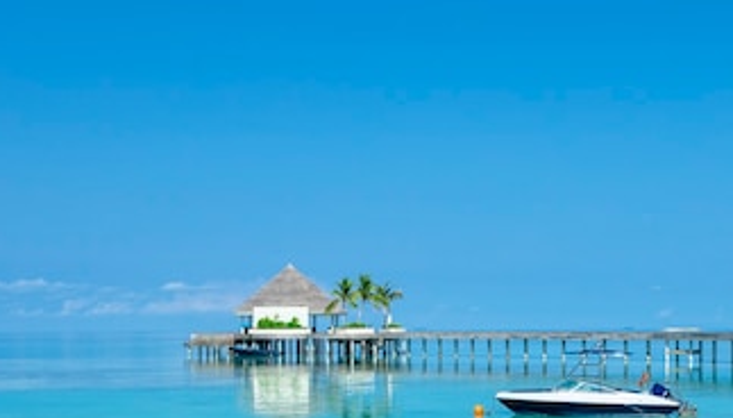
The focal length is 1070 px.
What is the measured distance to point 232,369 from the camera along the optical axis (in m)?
69.2

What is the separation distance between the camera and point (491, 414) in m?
37.6

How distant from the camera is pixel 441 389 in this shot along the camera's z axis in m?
51.7

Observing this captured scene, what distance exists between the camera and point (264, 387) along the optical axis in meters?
52.6

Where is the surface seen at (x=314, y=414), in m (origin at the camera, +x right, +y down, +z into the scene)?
(-1.87, 7.46, 38.82)

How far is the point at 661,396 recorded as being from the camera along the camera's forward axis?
3335 cm

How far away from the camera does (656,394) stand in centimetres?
3352

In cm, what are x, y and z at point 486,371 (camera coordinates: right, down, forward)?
(788, 1066, 6927)

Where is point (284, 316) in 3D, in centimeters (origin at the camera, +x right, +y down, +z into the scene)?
(-553, 741, 7376)

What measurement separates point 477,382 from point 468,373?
944cm

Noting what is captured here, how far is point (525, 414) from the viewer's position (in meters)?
34.5

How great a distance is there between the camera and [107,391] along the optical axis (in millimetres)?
54458

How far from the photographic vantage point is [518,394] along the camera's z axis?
33.8 meters
